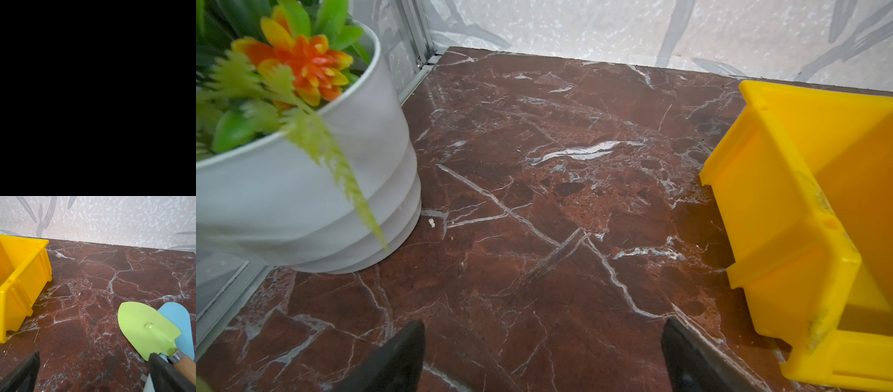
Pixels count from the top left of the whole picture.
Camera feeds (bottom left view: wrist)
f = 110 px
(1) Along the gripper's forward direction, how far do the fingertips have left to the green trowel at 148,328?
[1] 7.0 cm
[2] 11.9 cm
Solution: [1] 7.0 cm
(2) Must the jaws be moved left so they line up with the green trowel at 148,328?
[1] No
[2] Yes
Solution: [1] No
